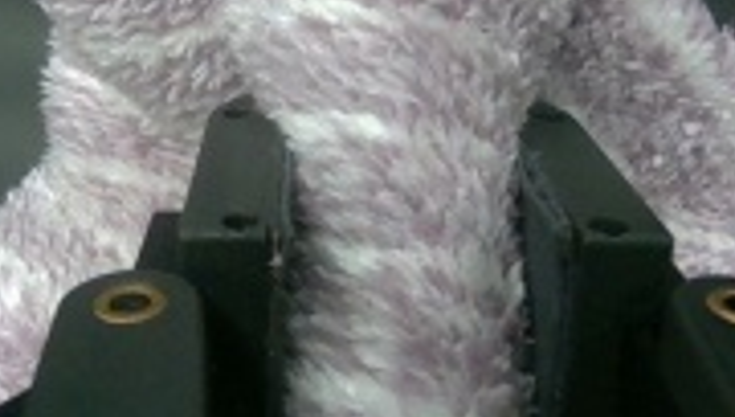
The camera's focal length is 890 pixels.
Distance of the cloth seen at x=394, y=145 relative to the point at x=618, y=406?
roughly 0.031 meters
Say whether the point at x=696, y=349 sits closer to the lens than the cloth seen at x=394, y=145 does.
yes
Ranking the point at x=692, y=410 and the point at x=504, y=136 by distance from the camera, which comes out farther?
the point at x=504, y=136
Camera-wise, the point at x=451, y=255 or the point at x=165, y=353, which is closer?
the point at x=165, y=353
Please estimate how far the point at x=451, y=255 lies from the point at x=504, y=136.
roughly 0.015 meters
What depth does the camera see the point at x=222, y=320 at?
roughly 0.077 meters
